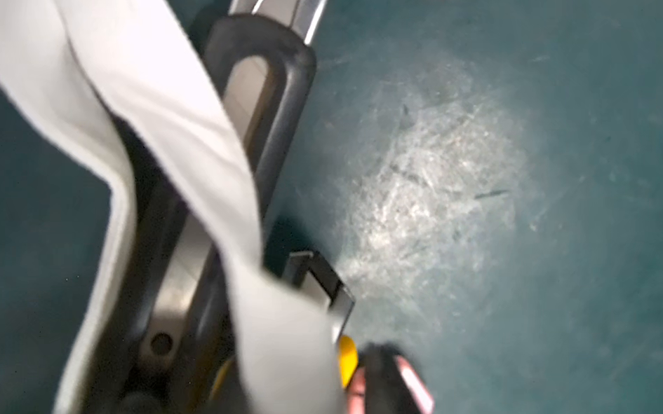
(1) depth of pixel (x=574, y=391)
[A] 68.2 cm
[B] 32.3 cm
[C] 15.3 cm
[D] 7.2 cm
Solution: C
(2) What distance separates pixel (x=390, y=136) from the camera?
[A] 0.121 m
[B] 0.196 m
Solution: A
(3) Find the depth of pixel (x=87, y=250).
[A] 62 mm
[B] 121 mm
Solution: B
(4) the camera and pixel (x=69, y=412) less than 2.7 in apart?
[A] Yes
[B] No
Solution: B
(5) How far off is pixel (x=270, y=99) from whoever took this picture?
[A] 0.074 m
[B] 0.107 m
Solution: B
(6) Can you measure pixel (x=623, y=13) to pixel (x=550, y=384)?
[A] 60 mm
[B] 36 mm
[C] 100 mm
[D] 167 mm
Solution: C
